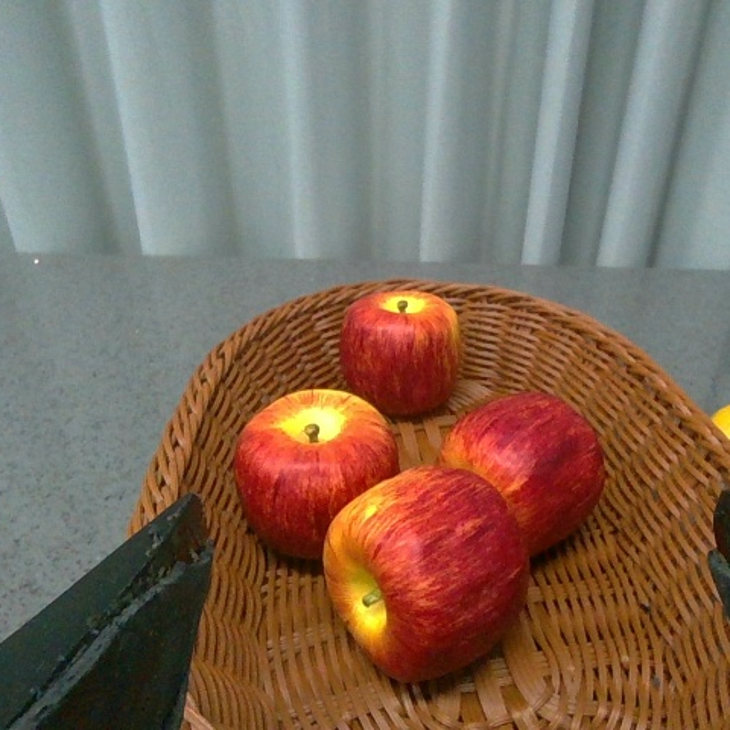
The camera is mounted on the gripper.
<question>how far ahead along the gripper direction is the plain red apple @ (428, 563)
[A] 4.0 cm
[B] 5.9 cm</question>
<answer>B</answer>
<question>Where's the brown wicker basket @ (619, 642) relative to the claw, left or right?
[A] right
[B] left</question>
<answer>A</answer>
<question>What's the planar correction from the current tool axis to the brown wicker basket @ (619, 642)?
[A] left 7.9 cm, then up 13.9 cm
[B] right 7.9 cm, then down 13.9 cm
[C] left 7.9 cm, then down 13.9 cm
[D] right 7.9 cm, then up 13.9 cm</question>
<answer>B</answer>
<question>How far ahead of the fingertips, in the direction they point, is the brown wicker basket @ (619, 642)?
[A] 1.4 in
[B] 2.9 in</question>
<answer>B</answer>
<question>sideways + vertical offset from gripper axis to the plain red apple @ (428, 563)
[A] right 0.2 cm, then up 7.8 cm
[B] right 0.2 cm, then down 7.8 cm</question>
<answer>B</answer>
